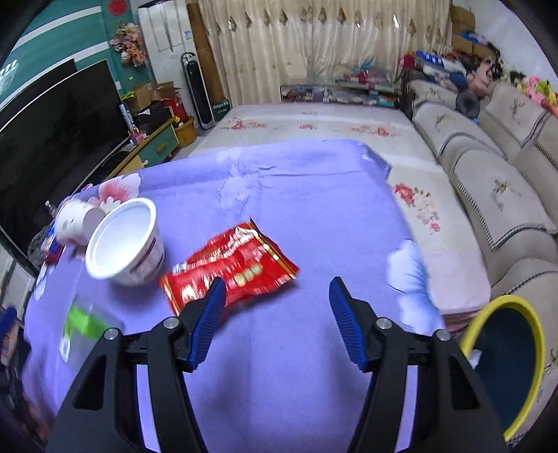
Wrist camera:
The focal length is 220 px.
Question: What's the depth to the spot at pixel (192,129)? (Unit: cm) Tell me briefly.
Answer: Looks like 197.2cm.

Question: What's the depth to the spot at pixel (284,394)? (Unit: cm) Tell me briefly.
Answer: Looks like 11.7cm.

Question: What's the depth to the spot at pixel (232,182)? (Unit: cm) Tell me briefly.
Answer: Looks like 25.1cm.

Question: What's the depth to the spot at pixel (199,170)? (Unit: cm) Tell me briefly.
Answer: Looks like 26.5cm.

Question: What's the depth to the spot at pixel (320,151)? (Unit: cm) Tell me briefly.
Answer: Looks like 25.6cm.

